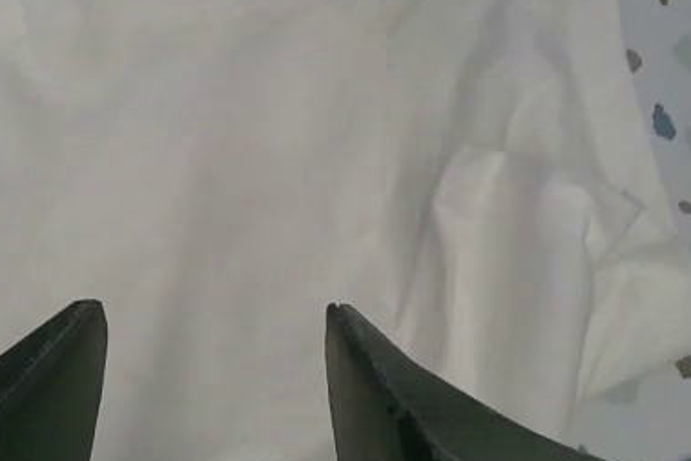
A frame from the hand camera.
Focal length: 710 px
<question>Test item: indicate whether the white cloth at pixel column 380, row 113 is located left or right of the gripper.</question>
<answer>right</answer>
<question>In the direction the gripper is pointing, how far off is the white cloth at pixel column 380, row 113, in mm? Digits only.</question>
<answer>139</answer>
